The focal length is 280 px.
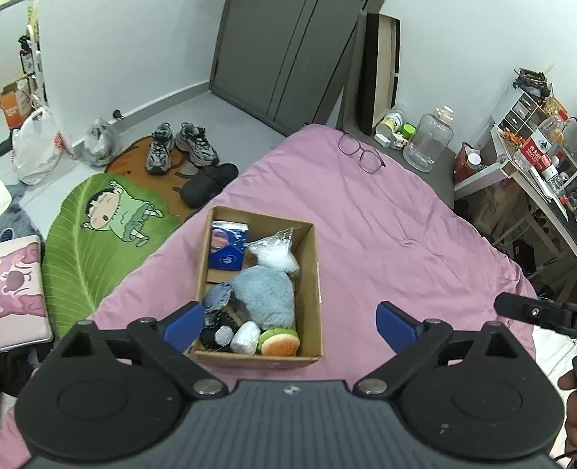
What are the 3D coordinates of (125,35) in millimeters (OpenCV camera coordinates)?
(-685, -835, 802)

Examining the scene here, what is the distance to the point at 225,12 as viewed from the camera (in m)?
1.134

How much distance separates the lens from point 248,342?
1.116ft

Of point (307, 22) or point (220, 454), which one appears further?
point (307, 22)

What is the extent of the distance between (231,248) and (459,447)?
0.382 metres

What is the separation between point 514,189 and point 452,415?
3.770ft

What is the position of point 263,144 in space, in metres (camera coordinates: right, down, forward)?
(-0.124, -0.453, 1.369)

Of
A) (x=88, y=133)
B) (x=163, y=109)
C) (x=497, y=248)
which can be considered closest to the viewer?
(x=88, y=133)

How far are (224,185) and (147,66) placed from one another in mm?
731

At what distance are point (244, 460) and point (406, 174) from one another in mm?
769

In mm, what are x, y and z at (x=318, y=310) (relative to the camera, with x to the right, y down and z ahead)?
(37, 95, 341)

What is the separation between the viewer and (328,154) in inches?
25.82

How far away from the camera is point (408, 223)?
0.603 m

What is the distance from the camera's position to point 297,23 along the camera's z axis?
102.2 centimetres

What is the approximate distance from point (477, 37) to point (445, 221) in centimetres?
76.6

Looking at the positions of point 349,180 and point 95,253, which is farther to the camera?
point 95,253

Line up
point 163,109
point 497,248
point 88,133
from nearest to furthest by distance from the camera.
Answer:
point 88,133
point 497,248
point 163,109

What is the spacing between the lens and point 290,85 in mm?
1262

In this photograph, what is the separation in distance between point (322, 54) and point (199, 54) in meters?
0.680

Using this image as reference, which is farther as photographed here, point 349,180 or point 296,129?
point 296,129

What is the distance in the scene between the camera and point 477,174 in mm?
726

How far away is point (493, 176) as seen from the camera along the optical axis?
2.051 ft

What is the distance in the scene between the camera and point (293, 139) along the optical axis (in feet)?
2.206
